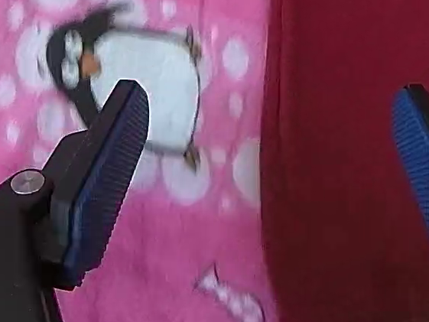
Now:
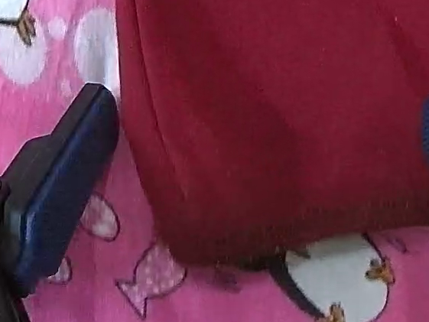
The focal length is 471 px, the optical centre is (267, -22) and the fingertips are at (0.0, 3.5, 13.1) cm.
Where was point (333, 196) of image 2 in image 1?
[415, 287]
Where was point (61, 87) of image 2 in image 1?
[221, 206]
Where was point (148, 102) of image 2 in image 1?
[286, 215]
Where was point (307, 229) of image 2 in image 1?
[394, 313]
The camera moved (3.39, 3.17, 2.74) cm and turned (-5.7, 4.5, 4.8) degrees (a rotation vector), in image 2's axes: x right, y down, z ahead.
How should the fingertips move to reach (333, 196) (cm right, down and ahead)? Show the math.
Same point in image 1: (415, 287)
Lens distortion: too large to triangulate
Estimated depth ≈ 11.7 cm
Right of the camera ≈ 1.8 cm
Down from the camera ≈ 5.9 cm
From the fingertips = (right, down, depth) - fingertips = (1.8, 5.9, 11.7) - (0.0, 3.5, 13.1) = (1.8, 2.4, -1.4) cm
If I closed now, would that point be between the fingertips? no
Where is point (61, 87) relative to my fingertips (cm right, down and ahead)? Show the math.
Same point in image 1: (221, 206)
Lens distortion: too large to triangulate
Estimated depth ≈ 11.2 cm
Right of the camera ≈ -5.4 cm
Down from the camera ≈ 2.8 cm
From the fingertips = (right, down, depth) - fingertips = (-5.4, 2.8, 11.2) - (0.0, 3.5, 13.1) = (-5.4, -0.7, -1.9) cm
If I closed now, would that point be between the fingertips? no
